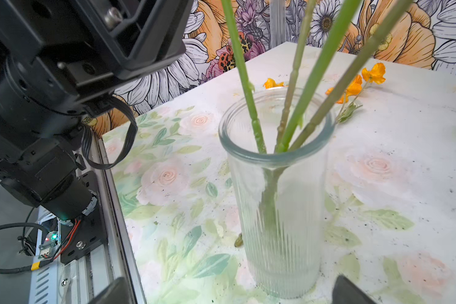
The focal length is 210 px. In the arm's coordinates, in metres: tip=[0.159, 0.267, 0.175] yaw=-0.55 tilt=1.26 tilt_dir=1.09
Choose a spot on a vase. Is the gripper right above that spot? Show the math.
Vase: at (277, 181)
Spot straight below the gripper: below the image
Offset right in the image ≈ 0.031 m
Offset up in the image ≈ 0.048 m
Image right, in the arm's axes = (cos(yaw), sin(yaw)) = (cos(-0.55), sin(-0.55)) = (0.853, -0.523)
Image up, in the arm's axes = (-sin(yaw), cos(yaw)) = (0.523, 0.853)
Move = offset right × image right + offset up × image up = 0.031 × (0.853, -0.523) + 0.048 × (0.523, 0.853) = (0.052, 0.025) m
New position = tip + move = (0.159, 0.267) + (0.052, 0.025) = (0.211, 0.292) m
Distance to move = √(0.052² + 0.025²) = 0.058 m
Lined up (within 0.02 m)? 0.058 ≥ 0.02, so no
